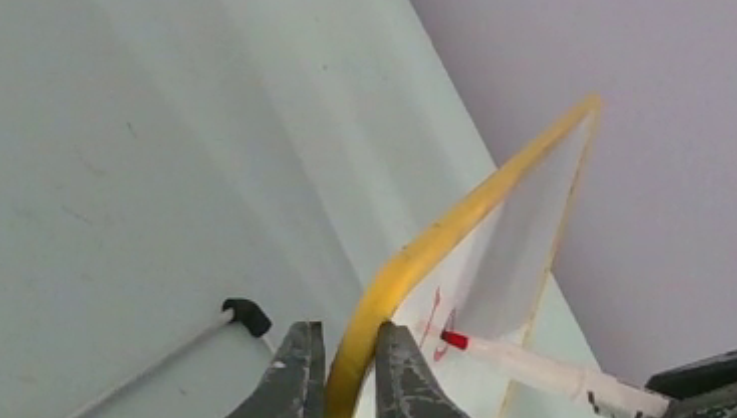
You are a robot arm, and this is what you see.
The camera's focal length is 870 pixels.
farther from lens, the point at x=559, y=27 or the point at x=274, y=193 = point at x=559, y=27
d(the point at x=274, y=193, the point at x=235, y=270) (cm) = 7.3
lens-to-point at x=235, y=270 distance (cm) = 41.9
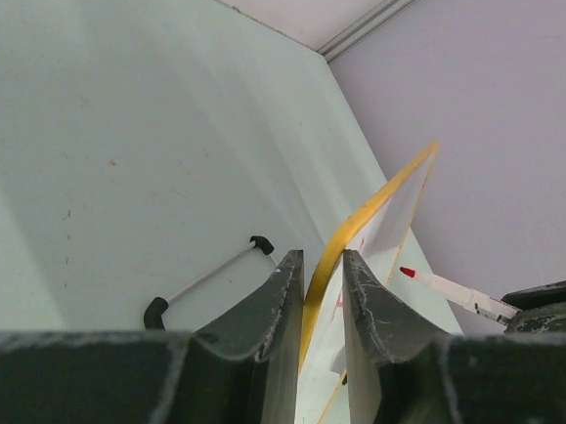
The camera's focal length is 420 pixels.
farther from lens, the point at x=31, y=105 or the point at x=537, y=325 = point at x=31, y=105
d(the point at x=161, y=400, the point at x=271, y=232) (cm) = 39.8
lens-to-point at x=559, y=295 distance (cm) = 19.0
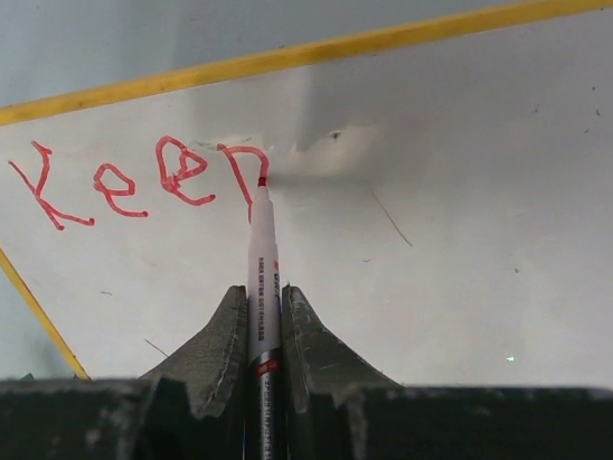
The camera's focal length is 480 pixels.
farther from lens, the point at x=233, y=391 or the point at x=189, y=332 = point at x=189, y=332
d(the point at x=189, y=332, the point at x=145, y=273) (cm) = 4.3
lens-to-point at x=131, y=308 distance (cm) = 23.0
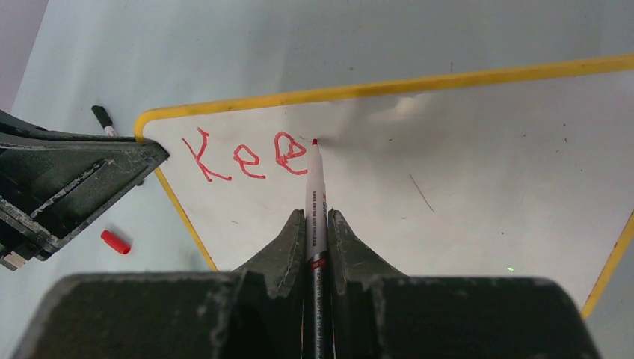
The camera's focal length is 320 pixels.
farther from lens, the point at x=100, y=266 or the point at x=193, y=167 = point at x=100, y=266
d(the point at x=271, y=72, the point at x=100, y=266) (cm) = 32.4
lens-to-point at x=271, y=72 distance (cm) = 38.8
